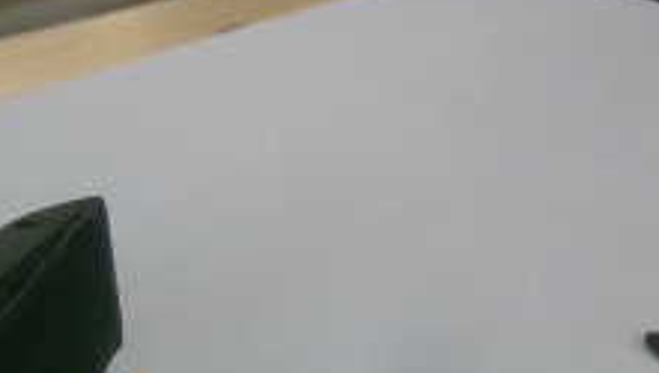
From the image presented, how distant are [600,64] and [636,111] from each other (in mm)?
54

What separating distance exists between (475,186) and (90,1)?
5.059ft

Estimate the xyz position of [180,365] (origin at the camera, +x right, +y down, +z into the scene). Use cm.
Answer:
(-4.0, 4.8, 17.7)

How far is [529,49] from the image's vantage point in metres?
0.370

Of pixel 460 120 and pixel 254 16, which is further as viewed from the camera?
pixel 254 16

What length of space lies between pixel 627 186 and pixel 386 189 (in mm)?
104

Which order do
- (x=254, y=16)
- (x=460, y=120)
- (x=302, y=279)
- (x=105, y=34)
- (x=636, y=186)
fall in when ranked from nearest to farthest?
1. (x=302, y=279)
2. (x=636, y=186)
3. (x=460, y=120)
4. (x=105, y=34)
5. (x=254, y=16)

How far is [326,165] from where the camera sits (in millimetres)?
260

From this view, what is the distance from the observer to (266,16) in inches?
17.06

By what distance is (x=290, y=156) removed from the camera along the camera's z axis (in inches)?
10.38

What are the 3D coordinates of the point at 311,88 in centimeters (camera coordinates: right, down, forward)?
(-0.8, -4.8, 31.2)

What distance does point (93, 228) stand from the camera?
7.5 centimetres

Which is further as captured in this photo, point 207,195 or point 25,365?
point 207,195

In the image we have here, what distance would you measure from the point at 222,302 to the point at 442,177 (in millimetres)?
106

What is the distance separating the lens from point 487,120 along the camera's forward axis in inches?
11.74

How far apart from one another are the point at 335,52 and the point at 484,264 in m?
0.169

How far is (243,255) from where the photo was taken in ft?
0.703

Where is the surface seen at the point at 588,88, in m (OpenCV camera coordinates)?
(0.138, -0.052, 0.335)

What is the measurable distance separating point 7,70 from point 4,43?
0.031 meters

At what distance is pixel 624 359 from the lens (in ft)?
0.619

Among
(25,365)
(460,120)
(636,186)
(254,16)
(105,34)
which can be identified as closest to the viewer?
(25,365)

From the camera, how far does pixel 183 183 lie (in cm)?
24.3

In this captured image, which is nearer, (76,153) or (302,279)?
(302,279)
